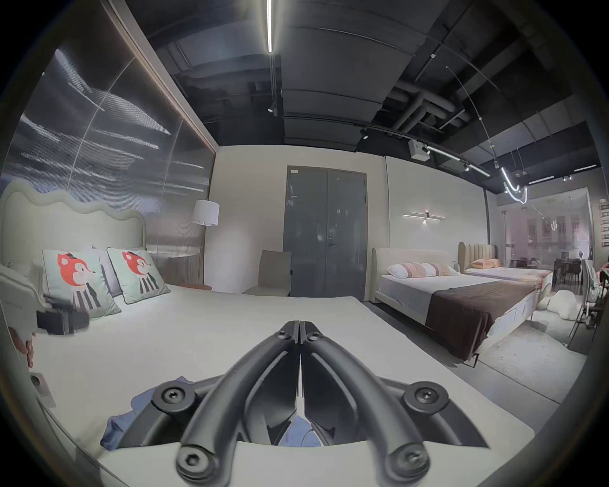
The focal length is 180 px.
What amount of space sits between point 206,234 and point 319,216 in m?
1.934

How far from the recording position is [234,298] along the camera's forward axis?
119.4 centimetres

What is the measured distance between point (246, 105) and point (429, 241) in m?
4.640

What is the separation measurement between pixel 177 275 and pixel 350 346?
2335 millimetres

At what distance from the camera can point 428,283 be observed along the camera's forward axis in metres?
1.876

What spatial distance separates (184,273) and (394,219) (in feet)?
11.771

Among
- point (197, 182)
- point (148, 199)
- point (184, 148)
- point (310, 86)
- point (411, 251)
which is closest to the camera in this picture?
point (148, 199)

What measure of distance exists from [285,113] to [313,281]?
2664 mm

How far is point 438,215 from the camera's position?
315.5 centimetres

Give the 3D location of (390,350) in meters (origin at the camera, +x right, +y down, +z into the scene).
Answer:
(0.325, 0.402, 0.556)

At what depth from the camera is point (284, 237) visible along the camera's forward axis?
9.580 ft

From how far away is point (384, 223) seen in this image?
10.076 feet

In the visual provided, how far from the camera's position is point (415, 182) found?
3136 mm

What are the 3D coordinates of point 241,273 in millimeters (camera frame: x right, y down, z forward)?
(-1031, 464, 2799)

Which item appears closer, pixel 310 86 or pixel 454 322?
pixel 454 322

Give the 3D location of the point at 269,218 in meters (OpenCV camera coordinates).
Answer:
(-0.581, -0.421, 2.900)

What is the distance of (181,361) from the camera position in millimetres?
401

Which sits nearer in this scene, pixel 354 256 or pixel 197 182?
pixel 197 182

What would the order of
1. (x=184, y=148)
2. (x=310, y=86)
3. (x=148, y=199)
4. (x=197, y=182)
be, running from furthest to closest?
(x=197, y=182)
(x=184, y=148)
(x=310, y=86)
(x=148, y=199)

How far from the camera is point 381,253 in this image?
9.392ft

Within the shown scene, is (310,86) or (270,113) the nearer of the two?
(310,86)

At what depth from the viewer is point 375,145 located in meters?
3.125

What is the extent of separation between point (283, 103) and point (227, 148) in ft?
4.896
